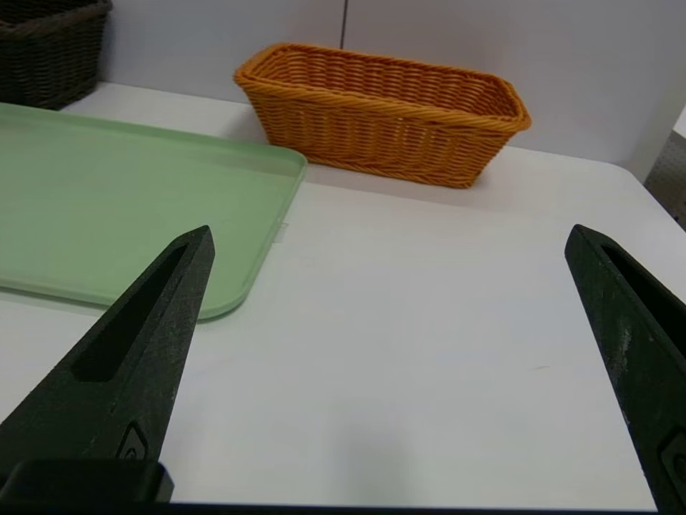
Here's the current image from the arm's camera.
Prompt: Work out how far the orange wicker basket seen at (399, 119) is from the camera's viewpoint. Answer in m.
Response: The camera is 0.435 m from the orange wicker basket seen at (399, 119).

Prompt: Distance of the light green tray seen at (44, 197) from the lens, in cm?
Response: Somewhere near 37.9 cm.

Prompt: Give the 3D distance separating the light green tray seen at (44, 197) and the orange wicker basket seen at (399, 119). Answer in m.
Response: roughly 0.314 m

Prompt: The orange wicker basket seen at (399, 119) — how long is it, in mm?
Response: 252 mm.

